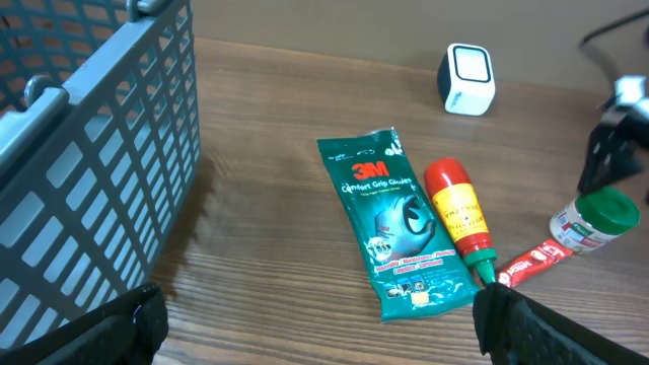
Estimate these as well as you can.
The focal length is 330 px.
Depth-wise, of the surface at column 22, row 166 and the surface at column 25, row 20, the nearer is the surface at column 22, row 166.
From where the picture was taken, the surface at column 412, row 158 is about 56 cm away.
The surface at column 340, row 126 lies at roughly 58 cm from the camera.
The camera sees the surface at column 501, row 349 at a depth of 9 cm.
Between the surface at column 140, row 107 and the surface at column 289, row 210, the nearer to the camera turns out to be the surface at column 140, row 107.
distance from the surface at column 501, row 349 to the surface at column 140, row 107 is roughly 29 cm
